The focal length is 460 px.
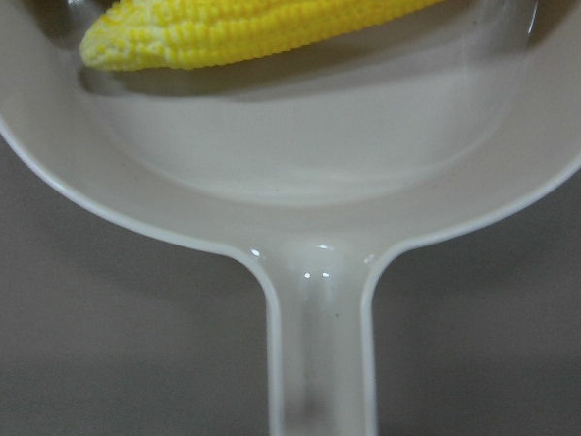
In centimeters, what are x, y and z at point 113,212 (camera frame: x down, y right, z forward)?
(-0.2, -5.7, 14.7)

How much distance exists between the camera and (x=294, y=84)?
7.27 inches

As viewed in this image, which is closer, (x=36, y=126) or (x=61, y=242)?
(x=36, y=126)

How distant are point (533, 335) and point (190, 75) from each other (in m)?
0.185

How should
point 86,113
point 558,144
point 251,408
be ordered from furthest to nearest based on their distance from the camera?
point 251,408
point 86,113
point 558,144

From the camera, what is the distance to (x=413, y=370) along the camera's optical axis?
20.1 centimetres

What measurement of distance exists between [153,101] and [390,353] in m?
0.146

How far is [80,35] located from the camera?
0.593ft

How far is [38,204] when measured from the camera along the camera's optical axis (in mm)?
190

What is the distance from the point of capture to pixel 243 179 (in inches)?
7.30

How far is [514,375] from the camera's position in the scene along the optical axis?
0.670 ft

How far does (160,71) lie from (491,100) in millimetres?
135

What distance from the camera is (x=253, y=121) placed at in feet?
0.609

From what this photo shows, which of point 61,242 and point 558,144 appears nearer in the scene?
point 558,144

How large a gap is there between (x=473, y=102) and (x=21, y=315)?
21.1 cm

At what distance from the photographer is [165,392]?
0.654ft

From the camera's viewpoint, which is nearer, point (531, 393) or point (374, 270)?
point (374, 270)

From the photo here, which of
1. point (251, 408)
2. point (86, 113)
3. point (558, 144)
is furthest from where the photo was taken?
point (251, 408)

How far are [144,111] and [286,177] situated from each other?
0.063 m

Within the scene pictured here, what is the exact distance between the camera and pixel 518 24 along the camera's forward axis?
0.619ft

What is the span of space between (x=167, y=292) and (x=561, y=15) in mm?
193

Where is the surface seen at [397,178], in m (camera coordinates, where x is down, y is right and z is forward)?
(-0.016, 0.044, 0.187)

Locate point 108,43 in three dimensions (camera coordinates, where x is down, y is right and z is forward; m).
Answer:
(-0.063, -0.065, 0.164)
